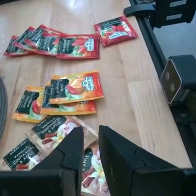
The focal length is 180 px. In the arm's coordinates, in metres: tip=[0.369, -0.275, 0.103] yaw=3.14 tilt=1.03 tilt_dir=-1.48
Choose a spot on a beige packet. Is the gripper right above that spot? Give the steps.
Beige packet: pixel (91, 166)
Spot straight below the gripper: (96, 172)
Offset right in the picture: about -0.005 m
Offset up in the picture: about 0.007 m
Picture right, in the arm's axes = (cos(yaw), sin(yaw)) = (cos(3.14), sin(3.14)) = (-1.000, 0.002)
Picture up, in the arm's axes = (-sin(yaw), cos(yaw)) = (-0.002, -1.000)
Move = offset right * picture right + offset up * picture up = -0.005 * (-1.000, 0.002) + 0.007 * (-0.002, -1.000) = (0.005, -0.007) m
Goal = tip + move = (0.369, -0.275) + (0.005, -0.007) = (0.374, -0.282) m
Distance to move = sqrt(0.005^2 + (-0.007)^2) = 0.009 m
Lined up (within 0.02 m)? 0.009 < 0.02, so yes
